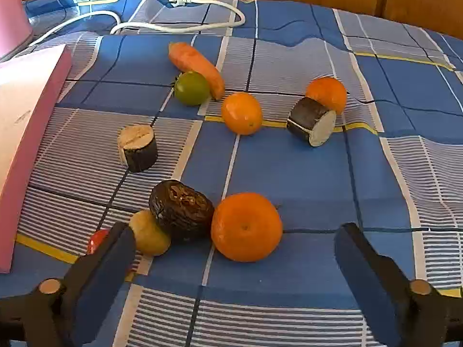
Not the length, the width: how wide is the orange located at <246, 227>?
roughly 4 centimetres
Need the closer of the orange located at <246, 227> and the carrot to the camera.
the orange
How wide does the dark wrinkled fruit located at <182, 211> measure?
roughly 4 centimetres
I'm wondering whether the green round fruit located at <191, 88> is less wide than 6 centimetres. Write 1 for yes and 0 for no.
1
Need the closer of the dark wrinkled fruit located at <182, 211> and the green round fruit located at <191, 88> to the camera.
the dark wrinkled fruit
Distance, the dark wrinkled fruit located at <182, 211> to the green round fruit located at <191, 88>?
roughly 14 centimetres
